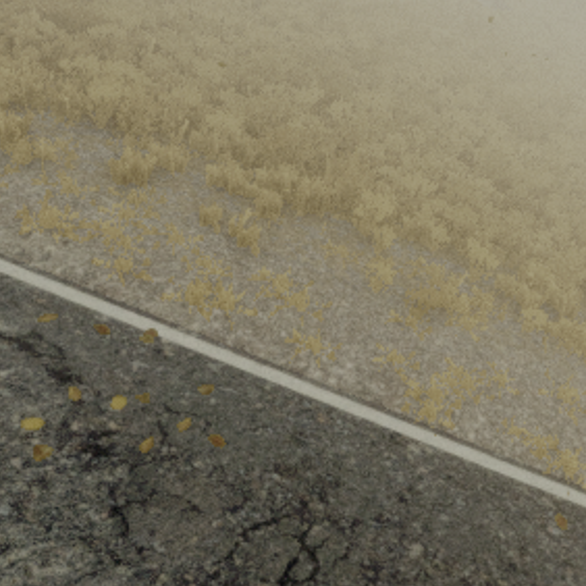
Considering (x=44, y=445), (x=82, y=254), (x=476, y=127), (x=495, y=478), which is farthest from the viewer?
(x=476, y=127)

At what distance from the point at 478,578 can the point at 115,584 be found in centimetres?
264

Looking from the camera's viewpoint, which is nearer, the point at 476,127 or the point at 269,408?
the point at 269,408

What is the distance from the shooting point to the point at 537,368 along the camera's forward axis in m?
7.65

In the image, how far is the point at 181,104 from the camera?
33.3 ft

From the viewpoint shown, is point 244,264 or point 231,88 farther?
point 231,88

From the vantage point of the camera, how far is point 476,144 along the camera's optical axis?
12423mm

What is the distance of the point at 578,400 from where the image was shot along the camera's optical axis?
23.6 ft

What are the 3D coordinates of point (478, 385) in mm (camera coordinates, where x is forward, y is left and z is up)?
(7248, -2088, -1010)

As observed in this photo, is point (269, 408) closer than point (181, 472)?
No

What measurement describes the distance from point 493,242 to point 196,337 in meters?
5.30

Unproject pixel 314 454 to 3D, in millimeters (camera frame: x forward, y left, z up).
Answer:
(5932, -238, -1352)

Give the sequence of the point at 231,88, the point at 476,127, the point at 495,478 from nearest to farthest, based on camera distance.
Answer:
the point at 495,478 < the point at 231,88 < the point at 476,127

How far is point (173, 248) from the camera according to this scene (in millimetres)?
7888

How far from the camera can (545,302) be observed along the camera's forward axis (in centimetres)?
878

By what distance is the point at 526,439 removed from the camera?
264 inches

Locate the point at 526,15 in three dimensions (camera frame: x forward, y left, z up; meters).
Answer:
(22.09, -8.42, 10.06)

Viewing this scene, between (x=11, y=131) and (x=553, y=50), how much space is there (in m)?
16.4

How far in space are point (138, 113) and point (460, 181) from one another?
5.02 m

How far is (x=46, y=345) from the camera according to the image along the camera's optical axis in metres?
6.30

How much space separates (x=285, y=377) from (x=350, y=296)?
174 centimetres

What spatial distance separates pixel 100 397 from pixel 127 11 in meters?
8.62

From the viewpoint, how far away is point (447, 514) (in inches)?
224
